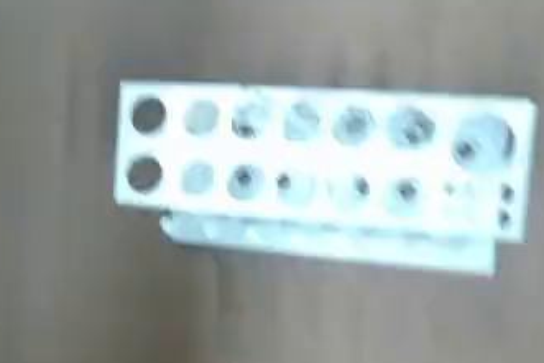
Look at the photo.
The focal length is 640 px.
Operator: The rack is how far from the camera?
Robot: ~33.9 centimetres
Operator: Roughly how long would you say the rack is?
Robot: ~22.2 centimetres
